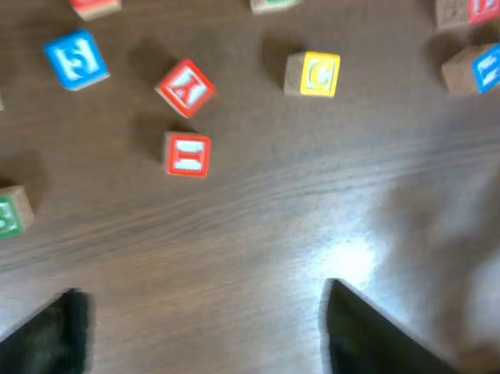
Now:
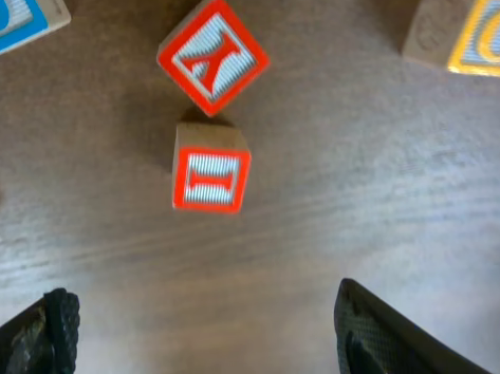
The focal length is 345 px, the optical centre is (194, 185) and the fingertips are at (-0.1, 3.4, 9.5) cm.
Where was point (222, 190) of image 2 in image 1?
[196, 162]
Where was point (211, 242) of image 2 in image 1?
[189, 214]
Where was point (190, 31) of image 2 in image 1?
[174, 75]
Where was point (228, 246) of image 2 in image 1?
[200, 217]
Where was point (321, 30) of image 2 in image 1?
[240, 79]
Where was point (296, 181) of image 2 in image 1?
[239, 167]
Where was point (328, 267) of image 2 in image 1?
[268, 231]
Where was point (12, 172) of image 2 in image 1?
[60, 167]
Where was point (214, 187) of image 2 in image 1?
[191, 160]
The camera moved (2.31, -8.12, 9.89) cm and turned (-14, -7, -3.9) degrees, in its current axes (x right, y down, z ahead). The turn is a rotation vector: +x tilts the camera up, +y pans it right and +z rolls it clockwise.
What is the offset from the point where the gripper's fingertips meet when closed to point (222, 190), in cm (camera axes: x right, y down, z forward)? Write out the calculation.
In image 1: (196, 162)
Lens distortion: small
Corrected for the turn = (196, 162) rotated by (14, 7, 3.9) degrees = (244, 75)
Disparity in y = 75 - 190 = -115 px
Pixels from centre = 75 - 185 = -110 px
Depth = (focal length × move down - pixels from centre × move ahead) / disparity = (345 × (-8.12) - (-110) × 9.89) / (-115) = (-2801.4 - (-1087.9)) / (-115) = -1713.5 / (-115) = 14.9 cm
Right of the camera = (x - centre x) × depth / focal length = (222 - 194) × 14.9 / 345 = 1.2 cm
Down from the camera = (y - centre y) × depth / focal length = (190 - 185) × 14.9 / 345 = 0.2 cm
Offset = (right, down, depth) - fingertips = (1.2, 0.2, 14.9) - (-0.1, 3.4, 9.5) = (1.3, -3.2, 5.4) cm
Between the fingers? no
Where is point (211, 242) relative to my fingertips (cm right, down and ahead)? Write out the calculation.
In image 1: (189, 214)
Lens distortion: small
Corrected for the turn = (189, 214) rotated by (14, 7, 3.9) degrees = (233, 130)
Disparity in y = 130 - 242 = -112 px
Pixels from centre = 130 - 185 = -55 px
Depth = (focal length × move down - pixels from centre × move ahead) / disparity = (345 × (-8.12) - (-55) × 9.89) / (-112) = (-2801.4 - (-543.95)) / (-112) = -2257.45 / (-112) = 20.2 cm
Right of the camera = (x - centre x) × depth / focal length = (211 - 194) × 20.2 / 345 = 1.0 cm
Down from the camera = (y - centre y) × depth / focal length = (242 - 185) × 20.2 / 345 = 3.3 cm
Offset = (right, down, depth) - fingertips = (1.0, 3.3, 20.2) - (-0.1, 3.4, 9.5) = (1.1, -0.1, 10.7) cm
Between the fingers? no
